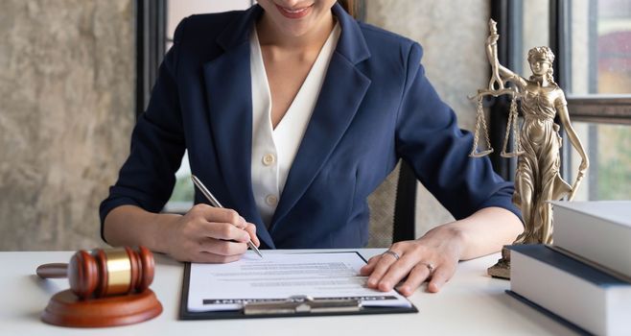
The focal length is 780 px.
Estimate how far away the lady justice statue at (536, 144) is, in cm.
113.7
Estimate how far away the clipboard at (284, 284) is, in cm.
94.1
